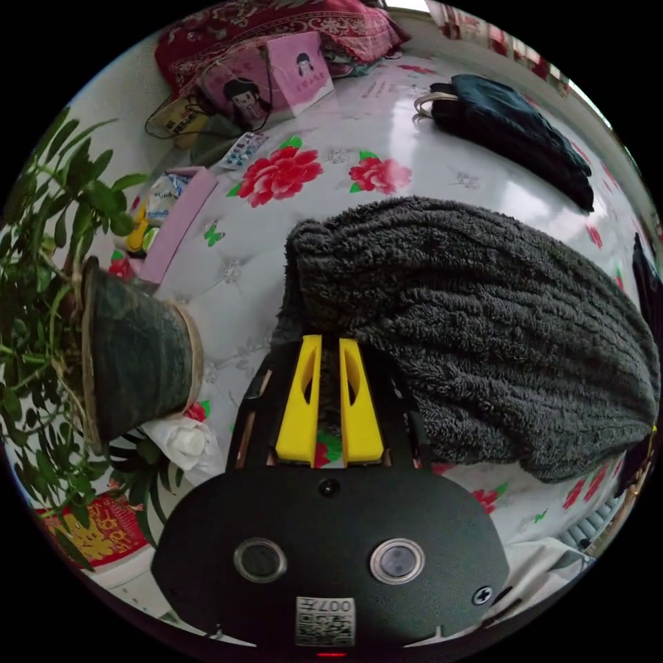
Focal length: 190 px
Tell me the distance between the camera and pixel (x=286, y=213). Answer in millimetres. Tell me briefly. Answer: In camera coordinates, pixel (x=286, y=213) has a depth of 200 mm.
From the camera, how far is pixel (x=251, y=181)? Answer in millimetres. Tell me briefly. Answer: Pixel (x=251, y=181) sits 217 mm from the camera.
Check: the bed at (x=228, y=290) nearer than 86 mm to camera? Answer: no
The white wad at (x=184, y=441): more than 300 mm from the lens or not? Answer: no
please estimate depth for pixel (x=271, y=226)
Answer in millimetres. Tell me briefly. Answer: Pixel (x=271, y=226) is at a depth of 203 mm.
how far apart pixel (x=179, y=224) and the bed at (x=228, y=290)
Answer in millimetres. Use a full sentence. Answer: A string stretched from pixel (x=179, y=224) to the bed at (x=228, y=290) would measure 176 mm.
If I'm looking through this camera, how far away is pixel (x=175, y=233)? Answer in millimetres. Tell me briefly. Answer: In camera coordinates, pixel (x=175, y=233) has a depth of 223 mm.
